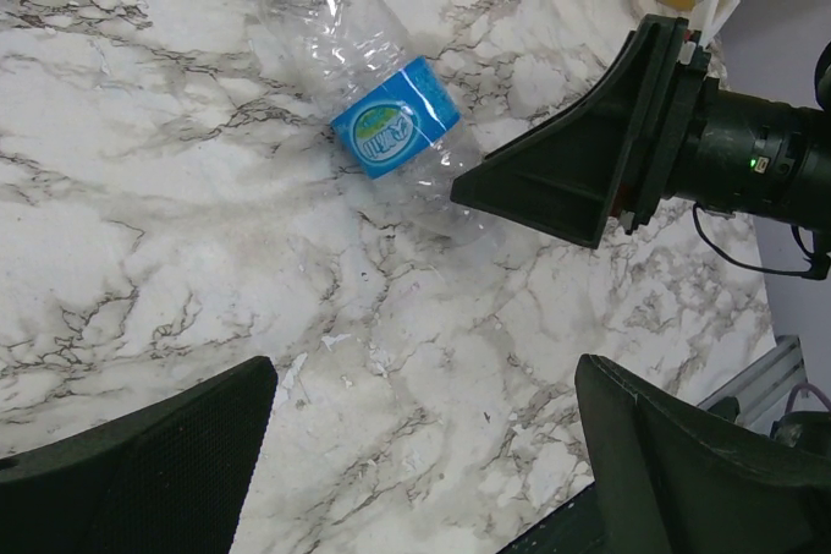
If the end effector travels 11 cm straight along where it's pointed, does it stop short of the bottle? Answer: yes
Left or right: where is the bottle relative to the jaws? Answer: left
